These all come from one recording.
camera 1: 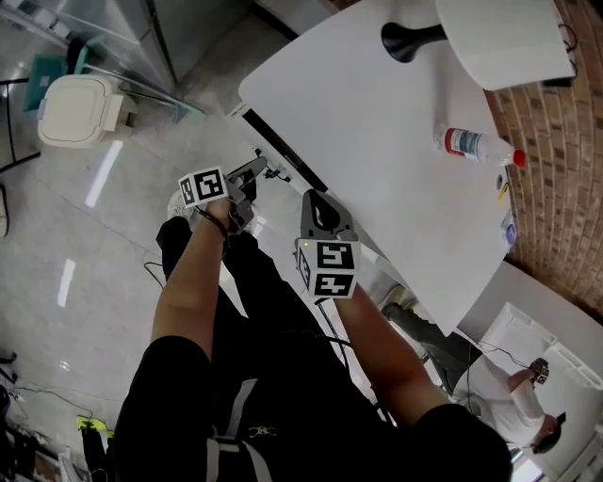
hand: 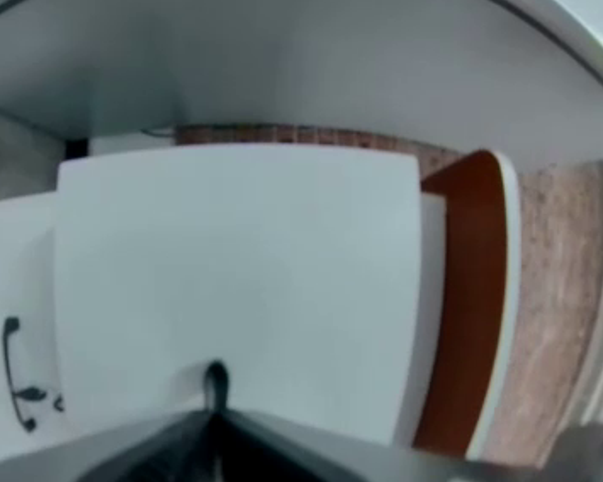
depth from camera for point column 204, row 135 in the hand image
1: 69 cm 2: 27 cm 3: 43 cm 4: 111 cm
1
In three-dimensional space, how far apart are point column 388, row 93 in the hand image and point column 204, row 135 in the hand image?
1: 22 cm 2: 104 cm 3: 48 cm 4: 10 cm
3
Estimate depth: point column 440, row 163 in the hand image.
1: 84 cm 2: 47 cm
1
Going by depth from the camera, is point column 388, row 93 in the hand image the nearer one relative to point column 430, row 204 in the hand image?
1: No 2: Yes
1
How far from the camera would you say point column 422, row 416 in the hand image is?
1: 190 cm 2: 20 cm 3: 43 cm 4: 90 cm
2
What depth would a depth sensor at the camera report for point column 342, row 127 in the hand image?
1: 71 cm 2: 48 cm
1
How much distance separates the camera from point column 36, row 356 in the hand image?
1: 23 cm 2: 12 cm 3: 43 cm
2
